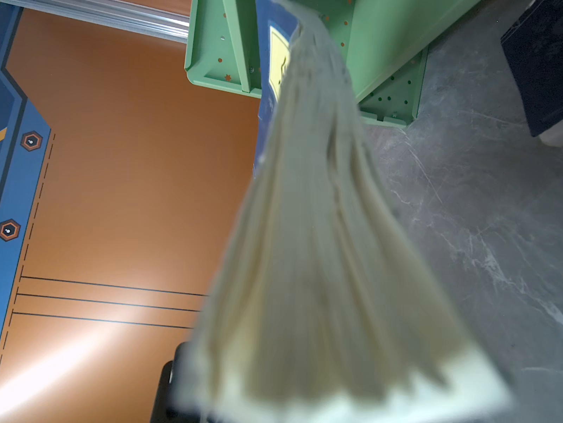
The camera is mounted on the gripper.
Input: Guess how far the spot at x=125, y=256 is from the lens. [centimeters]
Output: The depth is 58.0 cm.
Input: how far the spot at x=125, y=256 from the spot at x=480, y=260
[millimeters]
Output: It's about 670 mm.
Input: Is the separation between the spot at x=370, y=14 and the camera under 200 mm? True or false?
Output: False.
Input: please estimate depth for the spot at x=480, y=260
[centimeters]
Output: It's roughly 23.8 cm from the lens.
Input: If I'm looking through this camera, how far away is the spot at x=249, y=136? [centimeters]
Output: About 63.2 cm.
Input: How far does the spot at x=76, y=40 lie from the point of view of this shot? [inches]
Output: About 23.8 in.
